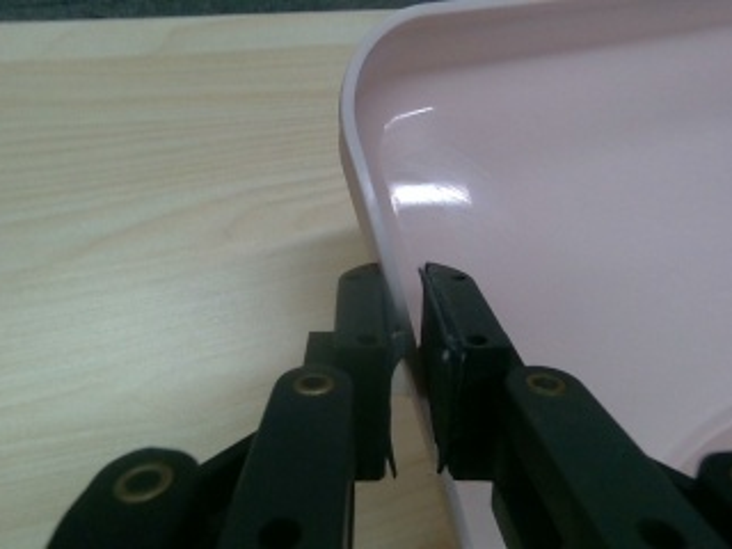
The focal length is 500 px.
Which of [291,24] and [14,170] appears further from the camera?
[291,24]

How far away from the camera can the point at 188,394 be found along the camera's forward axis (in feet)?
0.70

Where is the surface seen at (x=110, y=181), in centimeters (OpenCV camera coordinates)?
(-11.5, -4.2, 22.1)

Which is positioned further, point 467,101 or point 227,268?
point 227,268

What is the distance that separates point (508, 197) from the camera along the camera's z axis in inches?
7.00

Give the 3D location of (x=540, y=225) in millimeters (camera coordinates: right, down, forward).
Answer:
(63, -18, 180)

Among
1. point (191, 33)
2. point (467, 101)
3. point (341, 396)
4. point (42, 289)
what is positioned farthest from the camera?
point (191, 33)

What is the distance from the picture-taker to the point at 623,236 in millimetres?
188

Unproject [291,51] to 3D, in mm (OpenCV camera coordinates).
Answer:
(-38, -114, 252)

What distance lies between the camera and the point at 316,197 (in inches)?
9.48

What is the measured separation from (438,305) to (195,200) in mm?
168

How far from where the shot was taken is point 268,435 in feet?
0.21

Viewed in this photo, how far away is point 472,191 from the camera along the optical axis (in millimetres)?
175

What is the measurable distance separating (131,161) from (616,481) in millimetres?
229

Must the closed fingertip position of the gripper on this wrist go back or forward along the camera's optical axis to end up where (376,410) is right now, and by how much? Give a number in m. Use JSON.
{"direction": "back", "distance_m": 0.033}

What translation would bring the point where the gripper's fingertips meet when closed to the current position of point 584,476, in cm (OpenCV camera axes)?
(1.8, 1.6, -5.7)

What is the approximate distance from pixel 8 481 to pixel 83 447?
0.03 meters

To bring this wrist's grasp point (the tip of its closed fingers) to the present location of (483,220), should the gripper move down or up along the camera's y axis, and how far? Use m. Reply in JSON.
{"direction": "up", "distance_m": 0.026}

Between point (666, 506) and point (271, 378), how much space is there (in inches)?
7.30

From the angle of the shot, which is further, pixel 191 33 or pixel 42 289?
pixel 191 33

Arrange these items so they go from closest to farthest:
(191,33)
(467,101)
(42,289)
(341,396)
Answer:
(341,396) → (467,101) → (42,289) → (191,33)

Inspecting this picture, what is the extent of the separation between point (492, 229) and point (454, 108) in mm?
44

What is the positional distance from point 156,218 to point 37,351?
2.90 inches

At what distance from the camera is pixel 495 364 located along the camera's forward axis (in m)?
0.08

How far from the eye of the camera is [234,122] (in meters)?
0.24

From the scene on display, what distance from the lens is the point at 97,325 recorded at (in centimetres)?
20.9

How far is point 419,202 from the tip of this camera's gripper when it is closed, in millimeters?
66
